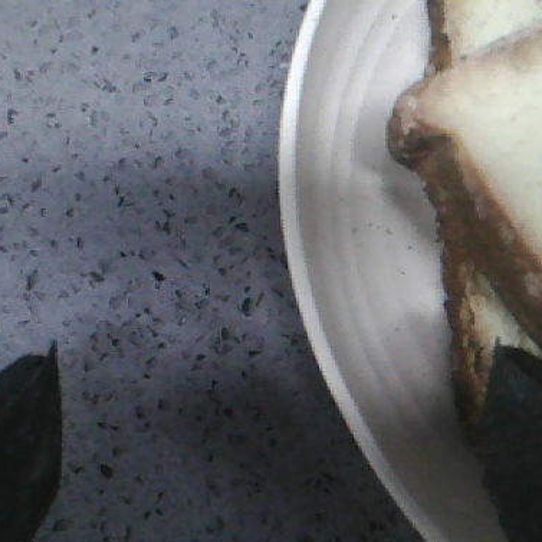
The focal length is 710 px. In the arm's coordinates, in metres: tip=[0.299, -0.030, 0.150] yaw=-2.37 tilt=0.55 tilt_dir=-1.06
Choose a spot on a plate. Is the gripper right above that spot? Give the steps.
Plate: at (357, 213)
Where the gripper would land: (236, 418)
Gap right in the image ≈ 0.025 m
Gap up in the image ≈ 0.046 m
Image right, in the arm's axes = (cos(yaw), sin(yaw)) = (cos(-2.37), sin(-2.37)) = (-0.717, -0.697)
Image up, in the arm's axes = (-sin(yaw), cos(yaw)) = (0.697, -0.717)
Move = gap right × image right + gap up × image up = 0.025 × (-0.717, -0.697) + 0.046 × (0.697, -0.717) = (0.014, -0.050) m
Target = tip + move = (0.299, -0.030) + (0.014, -0.050) = (0.313, -0.080) m
Length of the move = √(0.014² + (-0.050)²) = 0.052 m
Lined up (within 0.02 m)? 0.052 ≥ 0.02, so no
